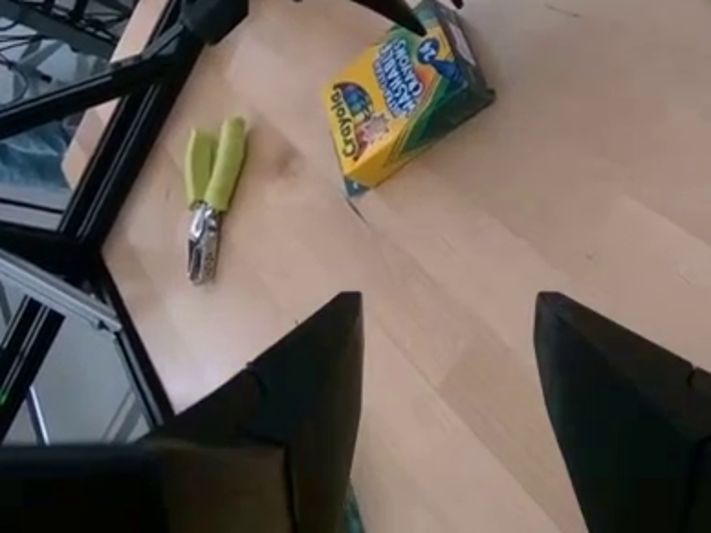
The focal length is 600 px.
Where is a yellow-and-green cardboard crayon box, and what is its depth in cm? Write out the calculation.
Position in the image: (409, 92)
Opposite edges: (334, 139), (468, 43)
Size in the image = sqrt((468 - 334)**2 + (139 - 43)**2) = 165 px
Physical size ~ 10.2 cm
Distance = focal length * physical size / size in the image = 600 * 10.2 / 165 = 37.1 cm
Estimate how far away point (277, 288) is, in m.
0.426
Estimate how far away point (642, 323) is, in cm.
26.4
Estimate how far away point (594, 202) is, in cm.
29.0
